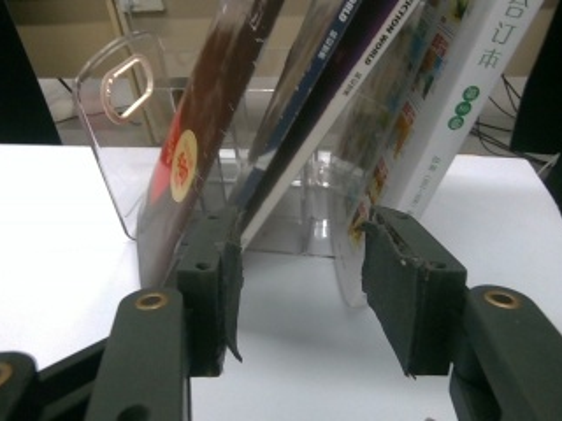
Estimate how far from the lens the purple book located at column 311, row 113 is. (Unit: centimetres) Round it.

approximately 19 centimetres

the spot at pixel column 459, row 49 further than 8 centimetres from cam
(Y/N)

Y

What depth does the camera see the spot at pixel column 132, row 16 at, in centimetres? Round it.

approximately 146 centimetres

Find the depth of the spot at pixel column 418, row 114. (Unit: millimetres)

approximately 199 millimetres

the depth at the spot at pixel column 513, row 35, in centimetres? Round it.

approximately 15 centimetres

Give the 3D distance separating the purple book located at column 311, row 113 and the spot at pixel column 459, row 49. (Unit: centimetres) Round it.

approximately 7 centimetres

